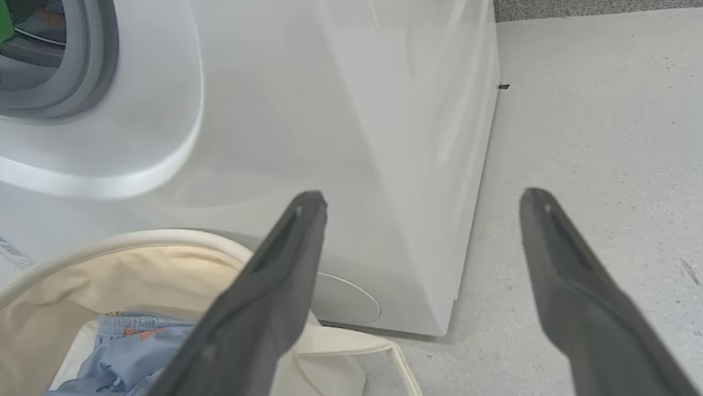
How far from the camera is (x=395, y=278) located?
0.420m

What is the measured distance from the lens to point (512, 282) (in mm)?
546

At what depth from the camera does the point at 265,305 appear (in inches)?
3.27

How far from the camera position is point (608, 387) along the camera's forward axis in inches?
2.66

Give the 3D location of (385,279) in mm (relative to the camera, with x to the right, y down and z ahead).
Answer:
(30, 69, 427)

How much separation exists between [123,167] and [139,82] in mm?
119

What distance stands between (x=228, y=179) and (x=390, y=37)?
15.9cm

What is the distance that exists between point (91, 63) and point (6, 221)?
333 millimetres

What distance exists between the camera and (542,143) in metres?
0.659

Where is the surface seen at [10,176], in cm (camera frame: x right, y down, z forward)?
(-32.0, -2.3, 50.1)

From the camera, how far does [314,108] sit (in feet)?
0.946

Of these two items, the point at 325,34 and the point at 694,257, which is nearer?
the point at 325,34

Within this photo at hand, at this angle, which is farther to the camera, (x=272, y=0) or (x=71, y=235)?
(x=71, y=235)

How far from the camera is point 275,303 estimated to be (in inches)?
3.35

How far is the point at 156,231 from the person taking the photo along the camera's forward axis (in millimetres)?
450

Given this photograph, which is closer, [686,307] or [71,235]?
[686,307]

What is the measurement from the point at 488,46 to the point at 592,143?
0.655 feet

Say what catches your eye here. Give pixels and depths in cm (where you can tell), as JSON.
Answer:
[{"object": "washing machine", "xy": [326, 26], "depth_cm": 24.1}, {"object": "basket", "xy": [39, 263]}]
